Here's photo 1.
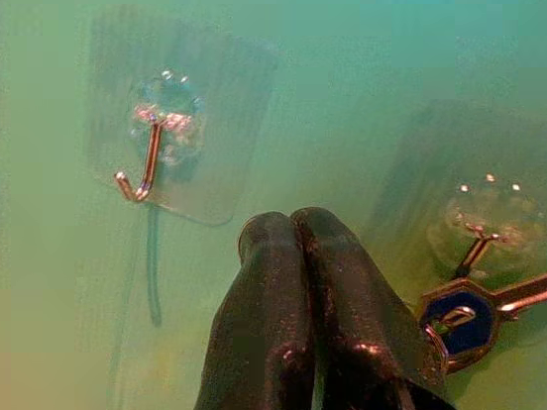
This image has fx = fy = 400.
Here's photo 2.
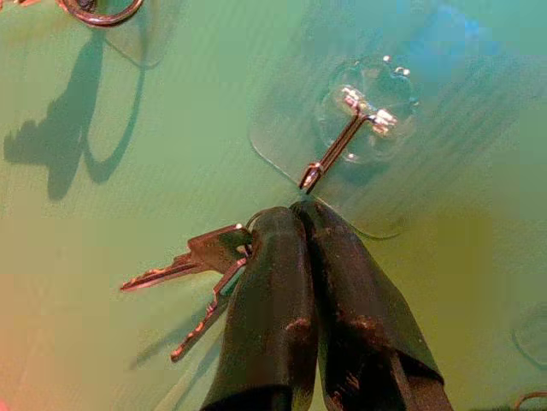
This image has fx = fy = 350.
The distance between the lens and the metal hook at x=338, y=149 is 10.1 centimetres.
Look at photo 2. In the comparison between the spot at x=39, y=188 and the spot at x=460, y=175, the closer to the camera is the spot at x=460, y=175.
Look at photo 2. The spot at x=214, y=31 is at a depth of 10.3 centimetres.
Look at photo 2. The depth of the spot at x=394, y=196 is 9.9 centimetres.
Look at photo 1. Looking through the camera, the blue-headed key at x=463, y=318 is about 10.7 centimetres away.
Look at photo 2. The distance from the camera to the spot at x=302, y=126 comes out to 10.3 centimetres.
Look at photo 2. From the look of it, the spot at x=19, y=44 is 13.4 centimetres from the camera.
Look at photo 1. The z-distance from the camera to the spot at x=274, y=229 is 8.4 centimetres.
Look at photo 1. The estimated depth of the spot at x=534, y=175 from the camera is 10.0 centimetres.
